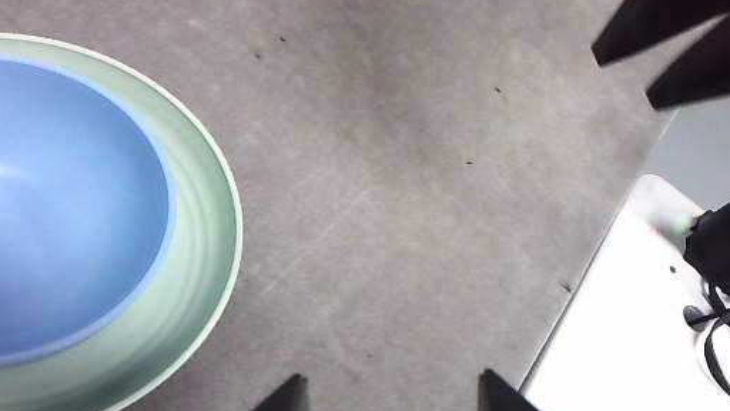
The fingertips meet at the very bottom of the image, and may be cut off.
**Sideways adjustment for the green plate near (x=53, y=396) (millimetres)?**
142mm left.

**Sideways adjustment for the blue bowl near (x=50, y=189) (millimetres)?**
170mm left.

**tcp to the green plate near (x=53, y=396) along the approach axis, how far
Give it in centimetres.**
12.3cm.

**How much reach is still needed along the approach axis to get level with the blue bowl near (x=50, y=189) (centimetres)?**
20.1cm.

